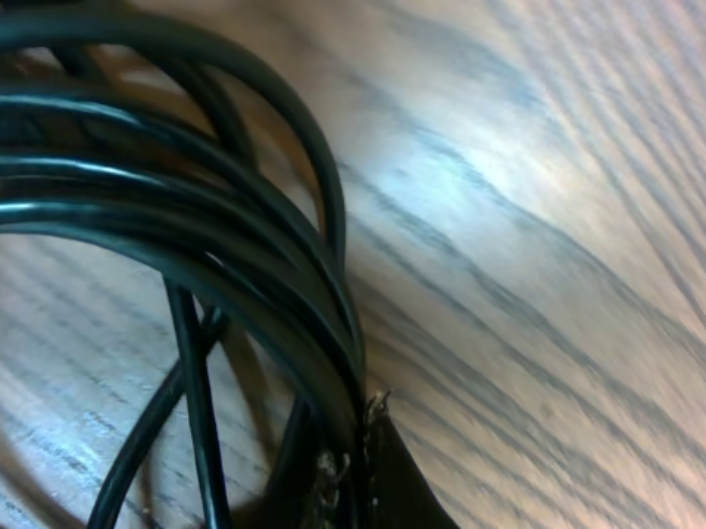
> Now find how far the surface at 22,309 is from the surface at 546,396.
117mm
> Give an estimate of the distance between the surface at 294,155 and the surface at 499,90.
44mm
> Depth estimate for the surface at 22,309, please.
96mm
> Depth estimate for the surface at 294,155, please.
95mm
> What's the z-distance of the surface at 530,182 from the camera?
103mm
> Depth estimate for the surface at 496,85, please.
98mm
> How far is the surface at 546,396 from me, looking through this camera?
115mm
